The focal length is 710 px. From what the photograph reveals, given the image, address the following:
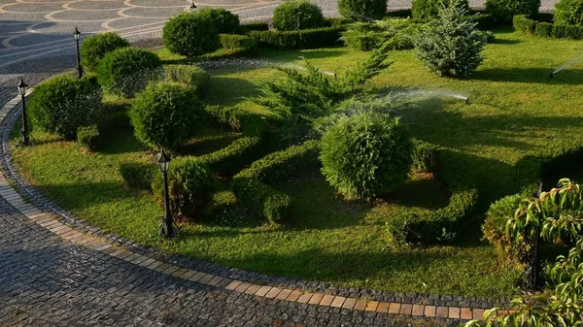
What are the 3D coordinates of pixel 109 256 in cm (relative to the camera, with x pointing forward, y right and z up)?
(967, -249, -127)

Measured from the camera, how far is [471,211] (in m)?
9.61

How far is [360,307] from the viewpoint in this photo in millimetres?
8133

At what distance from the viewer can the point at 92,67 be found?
1875 cm

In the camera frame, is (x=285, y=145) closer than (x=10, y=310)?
No

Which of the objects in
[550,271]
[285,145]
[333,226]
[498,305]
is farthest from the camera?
[285,145]

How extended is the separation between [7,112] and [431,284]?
11.7 meters

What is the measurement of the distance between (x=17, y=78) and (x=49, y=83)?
18.3 ft

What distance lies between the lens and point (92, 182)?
12.2 meters

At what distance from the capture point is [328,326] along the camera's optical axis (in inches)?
307

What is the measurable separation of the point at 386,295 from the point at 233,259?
217cm

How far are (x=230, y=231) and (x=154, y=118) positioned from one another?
3.21 metres

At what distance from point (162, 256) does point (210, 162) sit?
2.47 meters

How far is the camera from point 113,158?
13172mm

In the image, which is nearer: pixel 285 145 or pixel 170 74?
pixel 285 145

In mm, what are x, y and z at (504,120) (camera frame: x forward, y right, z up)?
(13297, 4005, 803)

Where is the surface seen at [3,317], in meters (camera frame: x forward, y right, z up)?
(8.22, -3.34, -1.79)

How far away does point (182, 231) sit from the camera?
33.5 feet

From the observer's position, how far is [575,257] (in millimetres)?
4742

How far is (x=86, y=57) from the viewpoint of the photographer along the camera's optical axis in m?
18.7

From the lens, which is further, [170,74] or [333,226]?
[170,74]

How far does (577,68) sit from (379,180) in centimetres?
859

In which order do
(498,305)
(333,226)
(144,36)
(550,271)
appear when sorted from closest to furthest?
(550,271) → (498,305) → (333,226) → (144,36)
